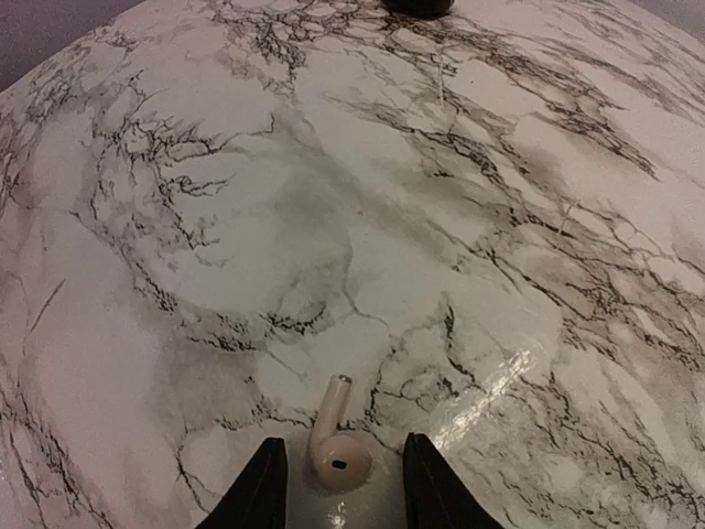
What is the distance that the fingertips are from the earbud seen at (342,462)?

Around 0.003 m.

